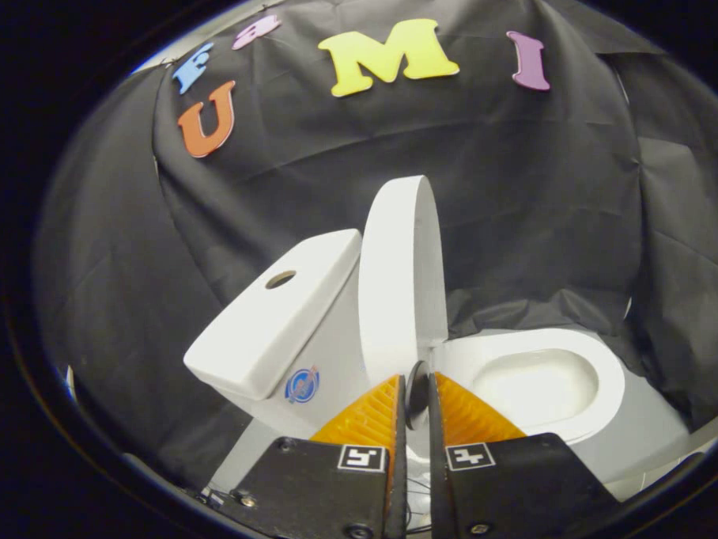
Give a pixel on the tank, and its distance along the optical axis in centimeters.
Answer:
(275, 320), 21.7 centimeters

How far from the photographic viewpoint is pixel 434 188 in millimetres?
798

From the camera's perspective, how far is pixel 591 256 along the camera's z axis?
0.699m

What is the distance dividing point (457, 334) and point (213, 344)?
3.654 feet

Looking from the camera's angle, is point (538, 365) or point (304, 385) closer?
point (304, 385)

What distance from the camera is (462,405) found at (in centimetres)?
9.2

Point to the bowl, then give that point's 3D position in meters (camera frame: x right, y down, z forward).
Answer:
(536, 383), at (0.367, 0.289, 0.397)

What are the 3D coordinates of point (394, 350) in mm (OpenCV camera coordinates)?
(18, 51, 133)

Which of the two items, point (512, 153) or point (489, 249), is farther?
point (489, 249)

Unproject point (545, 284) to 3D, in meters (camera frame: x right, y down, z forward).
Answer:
(0.810, 0.074, 0.903)

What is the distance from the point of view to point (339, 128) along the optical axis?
695 millimetres

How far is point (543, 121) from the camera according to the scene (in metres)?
0.539

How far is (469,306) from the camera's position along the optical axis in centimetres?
109.1

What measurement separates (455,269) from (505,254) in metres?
0.227

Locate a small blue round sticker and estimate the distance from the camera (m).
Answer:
[301,385], 0.210 m

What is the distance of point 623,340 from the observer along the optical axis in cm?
56.6

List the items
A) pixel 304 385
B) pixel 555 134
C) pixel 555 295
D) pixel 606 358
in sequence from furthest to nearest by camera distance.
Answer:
pixel 555 295 → pixel 555 134 → pixel 606 358 → pixel 304 385

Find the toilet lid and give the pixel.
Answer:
[402, 280]

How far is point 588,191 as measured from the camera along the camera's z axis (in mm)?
598

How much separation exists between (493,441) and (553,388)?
20.50 inches

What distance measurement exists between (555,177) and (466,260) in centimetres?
53.4
